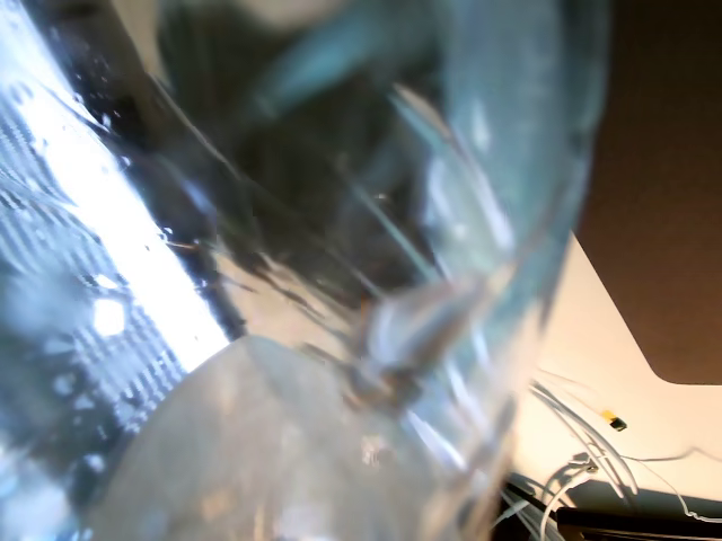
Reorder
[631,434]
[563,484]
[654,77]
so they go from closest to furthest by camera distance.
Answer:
[654,77] < [631,434] < [563,484]

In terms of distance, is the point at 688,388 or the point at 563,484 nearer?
the point at 688,388

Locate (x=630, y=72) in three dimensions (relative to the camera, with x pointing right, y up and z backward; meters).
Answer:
(0.105, 0.084, -0.160)

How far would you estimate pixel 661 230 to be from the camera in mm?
185

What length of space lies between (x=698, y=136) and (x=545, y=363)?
15.1cm

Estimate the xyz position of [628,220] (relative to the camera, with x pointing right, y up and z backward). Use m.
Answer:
(0.126, 0.034, -0.193)

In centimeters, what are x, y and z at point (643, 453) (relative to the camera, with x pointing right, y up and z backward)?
(17.5, -9.3, -25.4)

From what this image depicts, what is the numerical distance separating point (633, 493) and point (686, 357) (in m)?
0.125

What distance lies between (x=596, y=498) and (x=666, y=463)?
77 millimetres

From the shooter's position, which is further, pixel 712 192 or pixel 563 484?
pixel 563 484

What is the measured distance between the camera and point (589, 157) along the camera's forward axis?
0.612 ft

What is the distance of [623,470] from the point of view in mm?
273

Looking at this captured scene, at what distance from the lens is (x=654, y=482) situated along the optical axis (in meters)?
0.261

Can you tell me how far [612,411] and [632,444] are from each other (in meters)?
0.024

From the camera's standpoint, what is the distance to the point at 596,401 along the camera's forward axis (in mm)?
260

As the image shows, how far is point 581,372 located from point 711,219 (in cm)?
11.7

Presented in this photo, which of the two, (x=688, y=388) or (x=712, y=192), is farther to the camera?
(x=688, y=388)

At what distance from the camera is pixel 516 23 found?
166mm

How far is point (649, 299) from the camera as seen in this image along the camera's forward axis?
20.6 cm

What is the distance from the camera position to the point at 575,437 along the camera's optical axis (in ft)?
0.950

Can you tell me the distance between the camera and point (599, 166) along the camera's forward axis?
18.9cm

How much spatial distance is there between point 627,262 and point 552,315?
0.159 feet

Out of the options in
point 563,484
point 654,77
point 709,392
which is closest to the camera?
point 654,77
